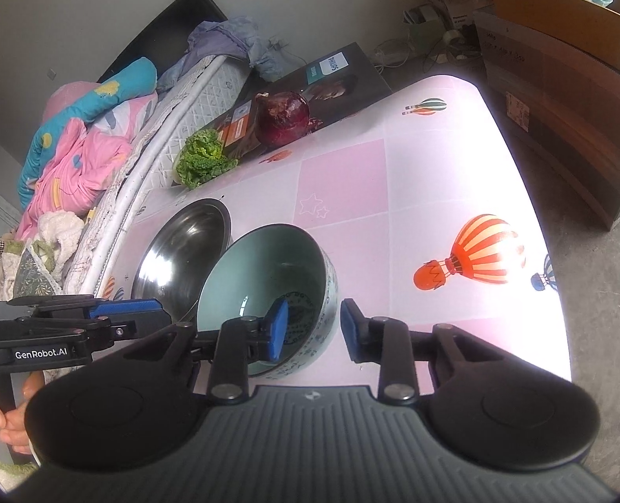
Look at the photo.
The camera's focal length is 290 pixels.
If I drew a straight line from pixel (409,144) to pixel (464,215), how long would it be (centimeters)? 10.4 centimeters.
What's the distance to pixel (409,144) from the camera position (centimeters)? 27.0 centimeters.
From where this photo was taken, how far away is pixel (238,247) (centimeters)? 22.1 centimeters.
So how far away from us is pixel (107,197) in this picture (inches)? 25.0 inches.
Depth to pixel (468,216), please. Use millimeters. 206 millimeters.
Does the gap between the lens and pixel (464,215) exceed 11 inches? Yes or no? No.
